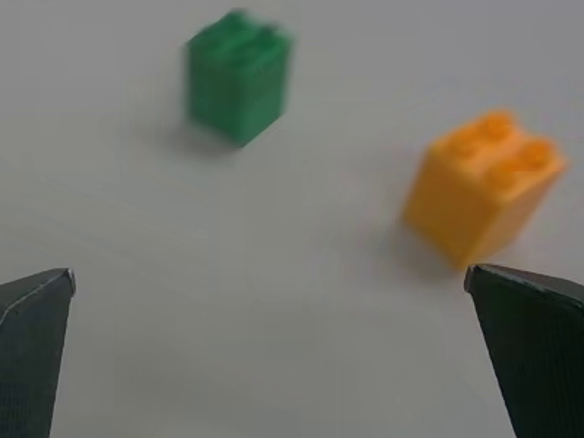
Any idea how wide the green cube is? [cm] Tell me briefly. My estimate is 3.7 centimeters.
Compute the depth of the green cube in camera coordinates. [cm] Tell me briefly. About 19.3 centimeters from the camera.
